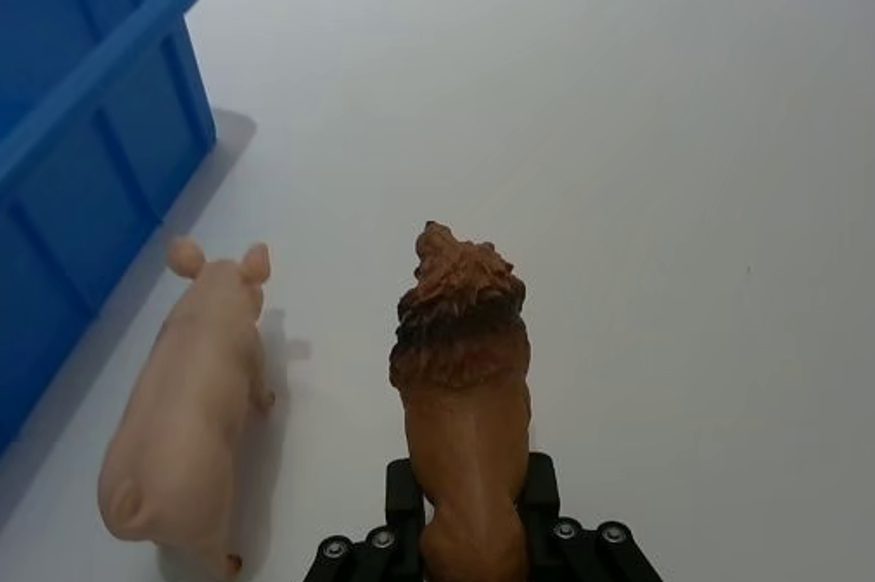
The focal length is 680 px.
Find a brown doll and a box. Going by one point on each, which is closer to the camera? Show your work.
Brown doll: at (457, 391), depth ≈ 15.3 cm
Box: at (73, 185), depth ≈ 21.3 cm
Depths: 15.3 < 21.3
Answer: brown doll
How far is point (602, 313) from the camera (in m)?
0.24
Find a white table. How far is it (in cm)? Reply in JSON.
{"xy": [765, 149], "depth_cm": 29.7}
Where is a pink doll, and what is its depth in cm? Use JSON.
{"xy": [187, 425], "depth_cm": 15.9}
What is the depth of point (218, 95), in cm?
32.5
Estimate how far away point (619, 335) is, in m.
0.24
